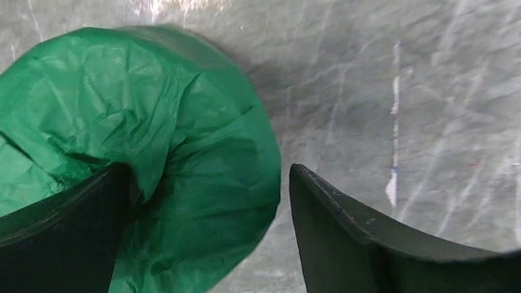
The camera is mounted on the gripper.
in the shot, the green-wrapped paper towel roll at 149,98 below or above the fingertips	Above.
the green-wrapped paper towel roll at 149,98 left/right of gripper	Left.
